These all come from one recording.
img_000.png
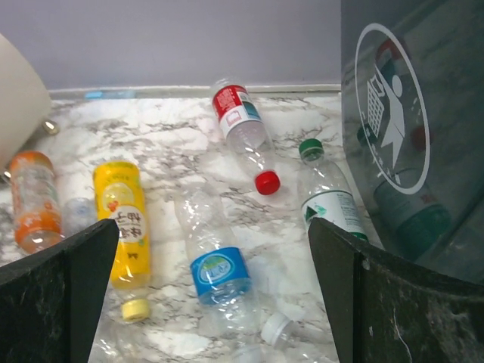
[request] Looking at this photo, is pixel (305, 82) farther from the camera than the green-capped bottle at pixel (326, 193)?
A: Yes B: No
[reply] A: Yes
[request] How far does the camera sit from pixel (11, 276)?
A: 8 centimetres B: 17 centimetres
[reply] A: 8 centimetres
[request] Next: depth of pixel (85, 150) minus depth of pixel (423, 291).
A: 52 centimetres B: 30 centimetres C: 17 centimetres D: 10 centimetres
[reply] A: 52 centimetres
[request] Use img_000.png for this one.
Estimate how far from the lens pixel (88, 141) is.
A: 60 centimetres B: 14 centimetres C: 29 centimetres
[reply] A: 60 centimetres
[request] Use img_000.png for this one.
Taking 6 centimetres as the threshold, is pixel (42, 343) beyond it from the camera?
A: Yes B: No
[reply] A: Yes
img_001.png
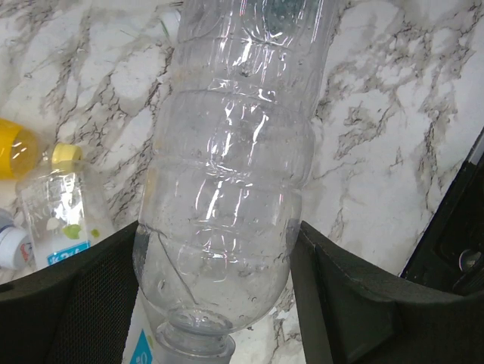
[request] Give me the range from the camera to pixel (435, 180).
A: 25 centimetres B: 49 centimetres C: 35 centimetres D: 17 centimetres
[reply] C: 35 centimetres
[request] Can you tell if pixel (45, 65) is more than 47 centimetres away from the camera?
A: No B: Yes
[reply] A: No
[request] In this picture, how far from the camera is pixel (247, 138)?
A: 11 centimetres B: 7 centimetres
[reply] A: 11 centimetres
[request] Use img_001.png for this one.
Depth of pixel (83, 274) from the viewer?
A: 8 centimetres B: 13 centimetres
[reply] A: 8 centimetres
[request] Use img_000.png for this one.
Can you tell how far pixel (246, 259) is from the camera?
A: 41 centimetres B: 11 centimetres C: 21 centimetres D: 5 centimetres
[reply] A: 41 centimetres
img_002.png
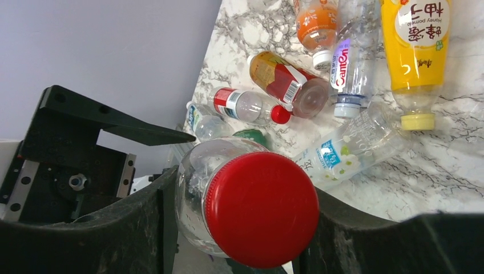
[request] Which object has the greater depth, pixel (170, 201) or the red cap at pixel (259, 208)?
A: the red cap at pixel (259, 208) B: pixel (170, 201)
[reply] B: pixel (170, 201)
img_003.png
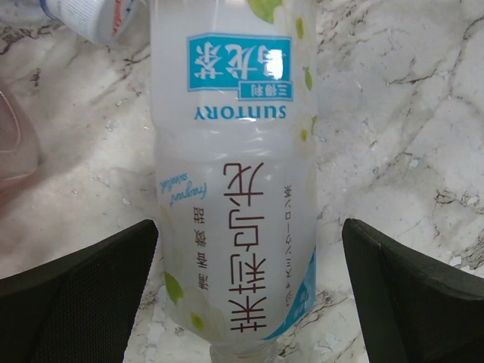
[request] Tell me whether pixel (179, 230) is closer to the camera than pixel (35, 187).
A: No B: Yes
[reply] B: Yes
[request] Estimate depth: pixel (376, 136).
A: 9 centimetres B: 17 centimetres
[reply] B: 17 centimetres
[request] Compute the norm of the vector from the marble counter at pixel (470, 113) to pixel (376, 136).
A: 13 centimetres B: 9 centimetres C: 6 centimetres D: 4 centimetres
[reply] C: 6 centimetres
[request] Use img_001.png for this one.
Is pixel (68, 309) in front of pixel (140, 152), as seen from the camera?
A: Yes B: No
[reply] A: Yes
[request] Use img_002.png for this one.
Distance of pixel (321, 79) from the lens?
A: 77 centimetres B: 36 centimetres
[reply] B: 36 centimetres
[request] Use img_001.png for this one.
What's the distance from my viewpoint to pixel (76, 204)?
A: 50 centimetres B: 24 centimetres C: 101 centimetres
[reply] B: 24 centimetres
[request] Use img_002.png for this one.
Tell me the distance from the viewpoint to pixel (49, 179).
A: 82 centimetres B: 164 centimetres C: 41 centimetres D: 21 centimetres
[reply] D: 21 centimetres
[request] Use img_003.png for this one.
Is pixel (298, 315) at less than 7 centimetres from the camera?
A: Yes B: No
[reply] B: No
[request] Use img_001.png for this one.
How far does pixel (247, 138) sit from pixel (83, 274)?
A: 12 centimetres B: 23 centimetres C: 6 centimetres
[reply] C: 6 centimetres
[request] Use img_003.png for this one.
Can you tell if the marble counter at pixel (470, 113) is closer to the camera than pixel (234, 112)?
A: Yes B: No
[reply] B: No
